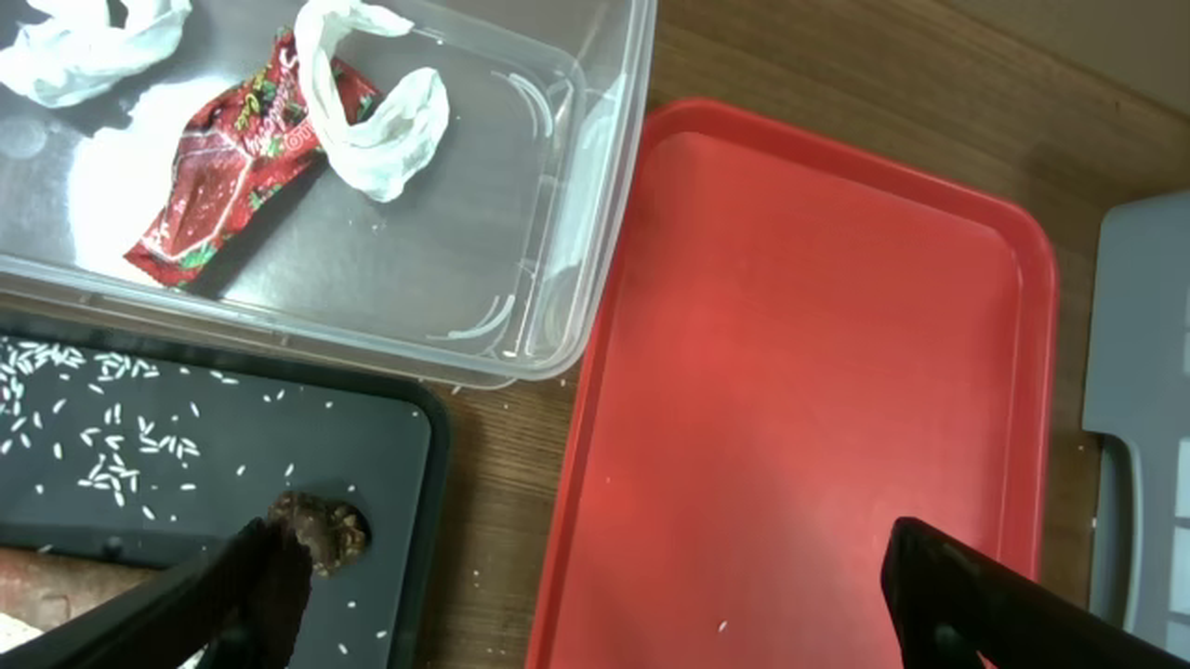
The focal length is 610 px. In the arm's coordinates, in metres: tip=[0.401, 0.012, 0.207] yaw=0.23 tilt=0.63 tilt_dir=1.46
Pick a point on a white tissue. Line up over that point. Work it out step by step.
White tissue: pixel (382, 147)
Where the gripper would land: (492, 460)
Offset right in the picture ≈ -0.058 m
Offset up in the picture ≈ 0.144 m
Picture right, in the arm's axes = (cos(yaw), sin(yaw)) = (cos(0.23), sin(0.23)) = (0.974, 0.228)
Picture up, in the arm's axes = (-sin(yaw), cos(yaw)) = (-0.228, 0.974)
Move = offset right * picture right + offset up * picture up = -0.058 * (0.974, 0.228) + 0.144 * (-0.228, 0.974) = (-0.089, 0.127) m
New position = tip + move = (0.401, 0.012) + (-0.089, 0.127) = (0.312, 0.139) m
Length of the move = sqrt((-0.089)^2 + 0.127^2) = 0.155 m
Already lined up (within 0.02 m)? 0.155 >= 0.02, so no
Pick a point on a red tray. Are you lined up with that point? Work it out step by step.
Red tray: pixel (815, 391)
Where the gripper would land: (492, 460)
Offset right in the picture ≈ 0.185 m
Offset up in the picture ≈ 0.038 m
Picture right, in the arm's axes = (cos(yaw), sin(yaw)) = (cos(0.23), sin(0.23)) = (0.974, 0.228)
Picture up, in the arm's axes = (-sin(yaw), cos(yaw)) = (-0.228, 0.974)
Move = offset right * picture right + offset up * picture up = 0.185 * (0.974, 0.228) + 0.038 * (-0.228, 0.974) = (0.172, 0.079) m
New position = tip + move = (0.401, 0.012) + (0.172, 0.079) = (0.573, 0.091) m
Length of the move = sqrt(0.172^2 + 0.079^2) = 0.189 m
Lined up (within 0.02 m)? 0.189 >= 0.02, so no
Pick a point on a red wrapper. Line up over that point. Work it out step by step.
Red wrapper: pixel (250, 147)
Where the gripper would land: (492, 460)
Offset right in the picture ≈ -0.115 m
Offset up in the picture ≈ 0.141 m
Picture right, in the arm's axes = (cos(yaw), sin(yaw)) = (cos(0.23), sin(0.23)) = (0.974, 0.228)
Picture up, in the arm's axes = (-sin(yaw), cos(yaw)) = (-0.228, 0.974)
Move = offset right * picture right + offset up * picture up = -0.115 * (0.974, 0.228) + 0.141 * (-0.228, 0.974) = (-0.144, 0.111) m
New position = tip + move = (0.401, 0.012) + (-0.144, 0.111) = (0.257, 0.123) m
Length of the move = sqrt((-0.144)^2 + 0.111^2) = 0.182 m
Already lined up (within 0.02 m)? 0.182 >= 0.02, so no
